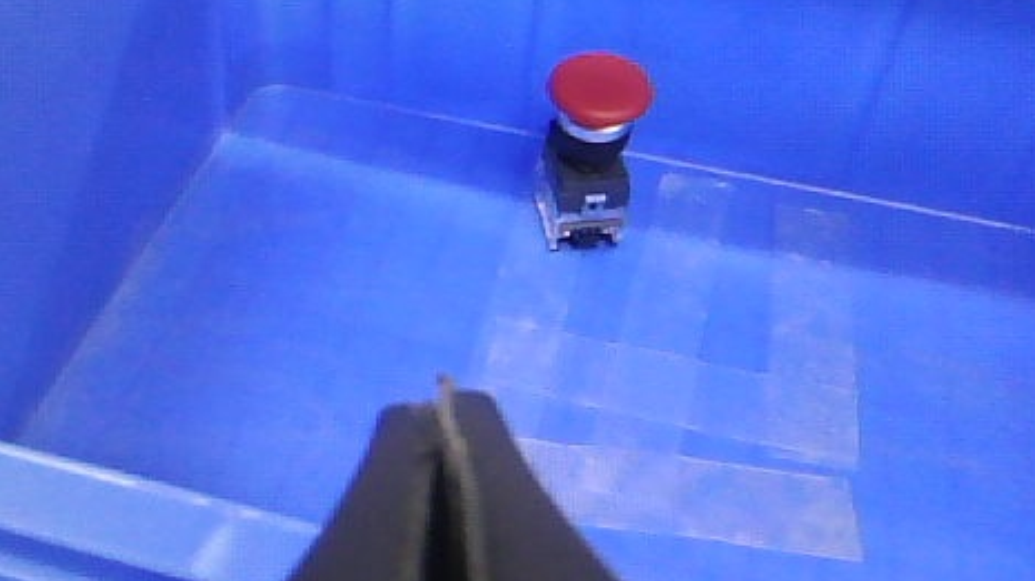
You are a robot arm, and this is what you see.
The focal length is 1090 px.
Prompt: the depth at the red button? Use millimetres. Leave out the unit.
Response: 380

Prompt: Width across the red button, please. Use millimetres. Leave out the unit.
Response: 35

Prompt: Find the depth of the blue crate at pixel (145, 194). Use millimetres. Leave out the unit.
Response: 409

